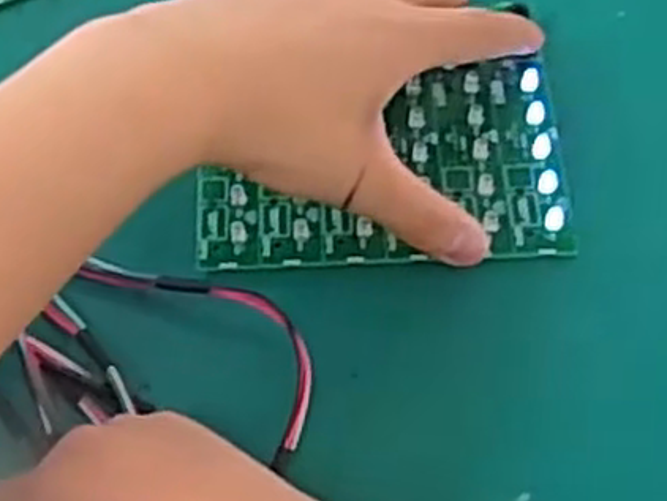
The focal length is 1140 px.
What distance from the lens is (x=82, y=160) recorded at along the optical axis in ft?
0.987

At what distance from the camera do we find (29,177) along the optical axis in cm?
28.8

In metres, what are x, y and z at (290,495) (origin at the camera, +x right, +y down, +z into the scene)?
(-0.013, 0.072, 0.337)

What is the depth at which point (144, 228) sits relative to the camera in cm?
42.7

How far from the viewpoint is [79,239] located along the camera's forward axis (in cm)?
30.5

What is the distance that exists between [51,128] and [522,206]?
7.53 inches

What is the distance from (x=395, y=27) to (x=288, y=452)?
147mm

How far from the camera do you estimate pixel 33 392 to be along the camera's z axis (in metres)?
0.384

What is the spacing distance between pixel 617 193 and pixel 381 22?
112 mm

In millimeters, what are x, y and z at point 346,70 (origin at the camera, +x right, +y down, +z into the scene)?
(4, -59, 369)

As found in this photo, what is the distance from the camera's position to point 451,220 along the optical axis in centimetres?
39.8

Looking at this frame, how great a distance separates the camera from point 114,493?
1.089ft

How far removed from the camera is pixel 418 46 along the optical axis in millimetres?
391

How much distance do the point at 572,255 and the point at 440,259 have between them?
0.048 meters

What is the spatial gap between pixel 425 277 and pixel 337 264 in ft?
0.105

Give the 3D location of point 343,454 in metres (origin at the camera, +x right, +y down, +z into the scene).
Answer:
(0.003, 0.067, 0.378)

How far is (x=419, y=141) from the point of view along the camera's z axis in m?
0.435

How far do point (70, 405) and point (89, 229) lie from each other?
10.4cm
